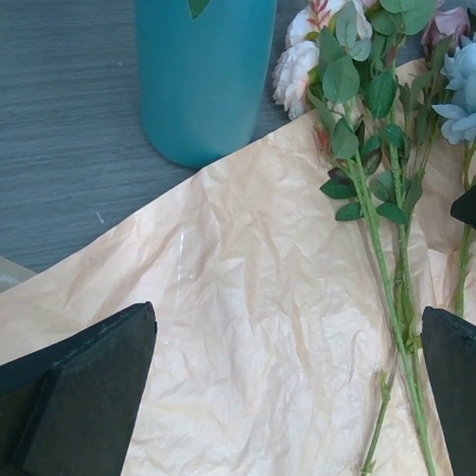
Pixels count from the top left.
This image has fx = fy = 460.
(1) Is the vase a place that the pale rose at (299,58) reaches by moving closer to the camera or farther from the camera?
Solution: closer
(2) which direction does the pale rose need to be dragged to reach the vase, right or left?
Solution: left
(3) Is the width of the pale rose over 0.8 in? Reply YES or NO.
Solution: YES
